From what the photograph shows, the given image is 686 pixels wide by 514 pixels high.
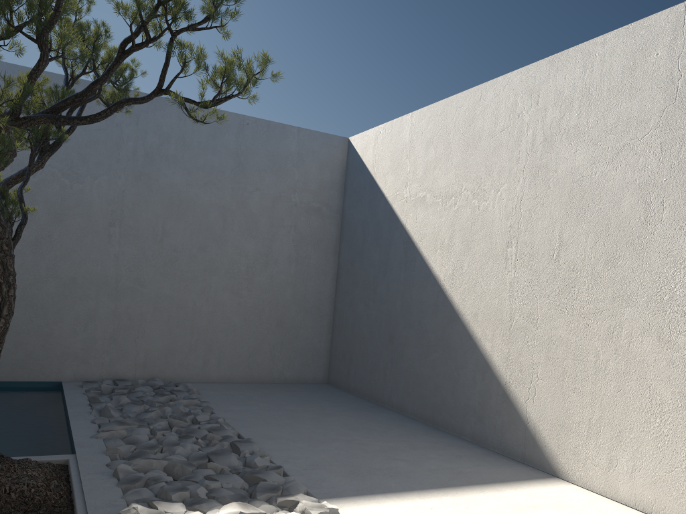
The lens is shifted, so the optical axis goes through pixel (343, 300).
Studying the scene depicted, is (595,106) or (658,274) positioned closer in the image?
(658,274)

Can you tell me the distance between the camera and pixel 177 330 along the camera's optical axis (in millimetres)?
5863

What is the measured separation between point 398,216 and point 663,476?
321 cm

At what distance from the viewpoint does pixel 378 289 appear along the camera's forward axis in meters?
5.81

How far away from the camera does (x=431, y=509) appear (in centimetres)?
295

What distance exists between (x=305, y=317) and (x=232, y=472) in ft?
10.9

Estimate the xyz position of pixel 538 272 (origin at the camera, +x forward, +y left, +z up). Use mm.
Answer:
(3969, -1312, 183)

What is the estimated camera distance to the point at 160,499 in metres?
2.77

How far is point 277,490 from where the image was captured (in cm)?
295

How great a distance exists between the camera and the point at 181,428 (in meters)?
4.00

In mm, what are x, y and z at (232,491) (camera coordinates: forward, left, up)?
(2949, 552, -955)

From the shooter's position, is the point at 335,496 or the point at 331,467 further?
the point at 331,467

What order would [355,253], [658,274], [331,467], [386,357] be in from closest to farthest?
[658,274] < [331,467] < [386,357] < [355,253]

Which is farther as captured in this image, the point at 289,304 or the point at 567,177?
the point at 289,304

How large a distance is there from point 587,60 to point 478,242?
1.43 metres

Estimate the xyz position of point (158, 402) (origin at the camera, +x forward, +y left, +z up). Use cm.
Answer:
(479, 149, -83)

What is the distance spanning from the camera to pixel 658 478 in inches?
123

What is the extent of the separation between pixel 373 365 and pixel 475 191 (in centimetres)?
203

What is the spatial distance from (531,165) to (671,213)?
3.73 ft

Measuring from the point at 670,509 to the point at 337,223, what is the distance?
4.41m

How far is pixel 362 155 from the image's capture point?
6296 mm

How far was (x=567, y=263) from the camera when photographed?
148 inches

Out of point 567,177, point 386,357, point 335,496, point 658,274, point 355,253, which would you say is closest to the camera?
point 335,496
